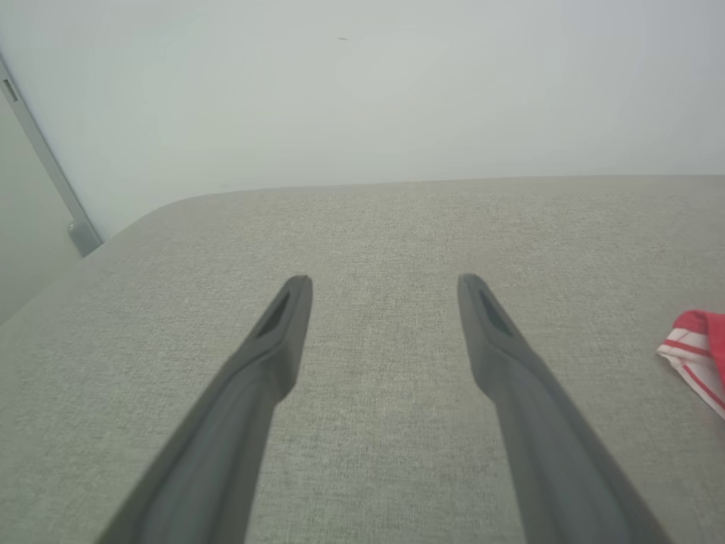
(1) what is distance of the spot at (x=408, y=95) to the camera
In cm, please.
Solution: 60.2 cm
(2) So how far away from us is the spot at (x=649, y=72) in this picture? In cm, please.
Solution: 51.8 cm
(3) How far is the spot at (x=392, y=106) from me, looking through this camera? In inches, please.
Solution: 24.2 in
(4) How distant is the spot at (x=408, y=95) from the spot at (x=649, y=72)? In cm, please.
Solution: 38.4 cm
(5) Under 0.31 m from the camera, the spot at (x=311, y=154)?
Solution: no
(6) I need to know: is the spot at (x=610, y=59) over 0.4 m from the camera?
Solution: yes
